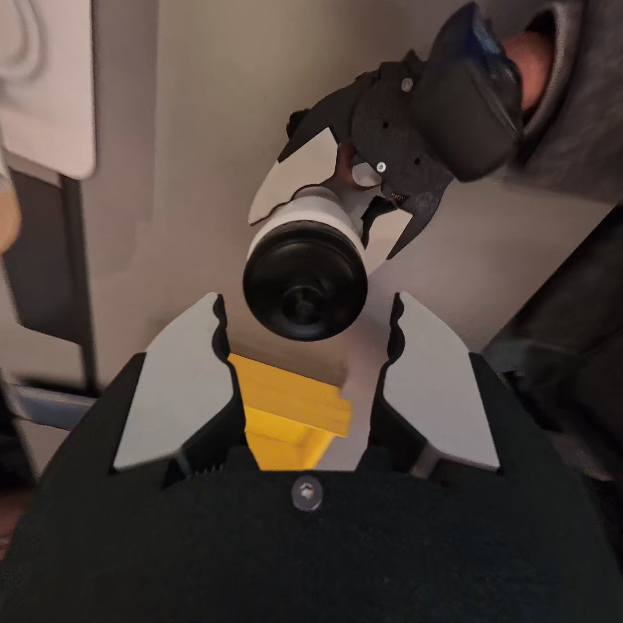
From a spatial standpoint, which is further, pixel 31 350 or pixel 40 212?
pixel 31 350

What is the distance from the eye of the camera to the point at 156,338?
0.09 metres

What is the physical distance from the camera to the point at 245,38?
0.24m

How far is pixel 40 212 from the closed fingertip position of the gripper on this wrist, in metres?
0.41

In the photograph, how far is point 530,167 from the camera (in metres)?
0.23

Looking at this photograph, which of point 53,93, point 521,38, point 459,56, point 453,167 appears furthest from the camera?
point 53,93

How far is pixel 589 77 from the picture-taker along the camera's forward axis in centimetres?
17.4

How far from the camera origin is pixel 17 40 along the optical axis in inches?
9.46

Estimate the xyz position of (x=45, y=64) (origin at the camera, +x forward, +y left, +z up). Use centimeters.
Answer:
(25.4, 25.9, 24.0)

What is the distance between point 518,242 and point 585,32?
187 mm

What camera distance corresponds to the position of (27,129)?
0.928ft

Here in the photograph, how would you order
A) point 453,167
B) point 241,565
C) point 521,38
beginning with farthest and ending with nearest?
point 521,38, point 453,167, point 241,565

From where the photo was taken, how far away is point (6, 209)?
0.694ft

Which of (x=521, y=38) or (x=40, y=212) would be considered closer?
(x=521, y=38)

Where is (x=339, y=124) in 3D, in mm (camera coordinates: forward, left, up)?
(166, -18, 119)

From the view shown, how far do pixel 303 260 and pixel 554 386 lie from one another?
1.852 feet

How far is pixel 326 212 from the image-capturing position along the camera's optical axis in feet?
0.47

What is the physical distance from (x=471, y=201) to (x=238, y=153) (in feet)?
0.87

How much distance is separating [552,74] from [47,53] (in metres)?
0.43

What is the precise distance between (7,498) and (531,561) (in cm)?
114.0

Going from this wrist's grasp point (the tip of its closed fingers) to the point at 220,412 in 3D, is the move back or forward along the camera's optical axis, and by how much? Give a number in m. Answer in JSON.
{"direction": "back", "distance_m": 0.076}

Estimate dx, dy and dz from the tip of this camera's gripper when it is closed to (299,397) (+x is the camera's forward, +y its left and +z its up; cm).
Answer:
(24.9, 1.6, -13.9)

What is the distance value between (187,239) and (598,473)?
0.65 metres

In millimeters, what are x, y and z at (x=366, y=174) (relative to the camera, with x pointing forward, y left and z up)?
(200, -42, 105)

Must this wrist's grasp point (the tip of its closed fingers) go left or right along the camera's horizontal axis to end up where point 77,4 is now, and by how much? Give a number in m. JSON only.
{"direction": "left", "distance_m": 0.206}

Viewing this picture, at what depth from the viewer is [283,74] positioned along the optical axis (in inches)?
9.81

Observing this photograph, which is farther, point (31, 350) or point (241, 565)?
point (31, 350)
